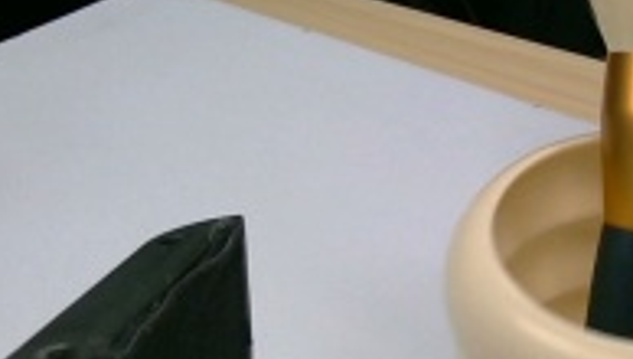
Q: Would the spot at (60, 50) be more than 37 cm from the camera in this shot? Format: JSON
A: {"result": true}
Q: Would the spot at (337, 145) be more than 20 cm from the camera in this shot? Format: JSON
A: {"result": true}
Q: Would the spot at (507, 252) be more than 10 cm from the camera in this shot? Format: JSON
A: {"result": true}
